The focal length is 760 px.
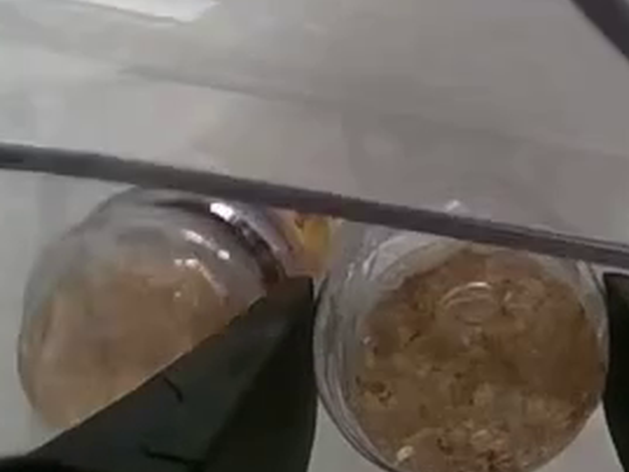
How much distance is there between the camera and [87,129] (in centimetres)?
17.2

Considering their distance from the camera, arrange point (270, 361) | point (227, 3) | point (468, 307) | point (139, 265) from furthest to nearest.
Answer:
point (227, 3) → point (139, 265) → point (468, 307) → point (270, 361)

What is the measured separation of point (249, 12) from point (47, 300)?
6.8cm

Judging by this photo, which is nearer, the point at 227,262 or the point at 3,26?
the point at 227,262

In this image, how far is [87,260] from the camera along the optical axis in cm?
13.3

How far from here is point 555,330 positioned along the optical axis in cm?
10.4

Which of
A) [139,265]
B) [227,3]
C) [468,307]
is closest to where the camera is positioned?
[468,307]

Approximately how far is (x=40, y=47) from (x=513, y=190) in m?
0.106

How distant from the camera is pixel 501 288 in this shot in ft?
0.339

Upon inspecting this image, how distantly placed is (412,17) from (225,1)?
3.9 cm

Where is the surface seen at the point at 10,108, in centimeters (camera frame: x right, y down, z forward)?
(-6.7, -2.9, 17.4)

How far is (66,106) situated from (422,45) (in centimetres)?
7.9

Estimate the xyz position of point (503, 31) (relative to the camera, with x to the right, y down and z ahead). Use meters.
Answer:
(0.038, -0.041, 0.147)

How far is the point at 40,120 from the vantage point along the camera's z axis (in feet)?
0.568

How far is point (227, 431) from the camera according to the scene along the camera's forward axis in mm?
67

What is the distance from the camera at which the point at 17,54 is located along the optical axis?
16.9 centimetres

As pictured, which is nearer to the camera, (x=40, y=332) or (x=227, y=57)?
(x=40, y=332)

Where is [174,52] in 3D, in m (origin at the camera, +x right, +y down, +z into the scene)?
(-0.029, -0.039, 0.162)

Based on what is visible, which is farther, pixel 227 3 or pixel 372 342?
pixel 227 3

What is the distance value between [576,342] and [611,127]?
0.207 ft

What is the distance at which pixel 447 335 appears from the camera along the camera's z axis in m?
0.105

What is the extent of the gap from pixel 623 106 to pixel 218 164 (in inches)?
3.40

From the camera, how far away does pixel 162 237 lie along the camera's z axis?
13.1cm
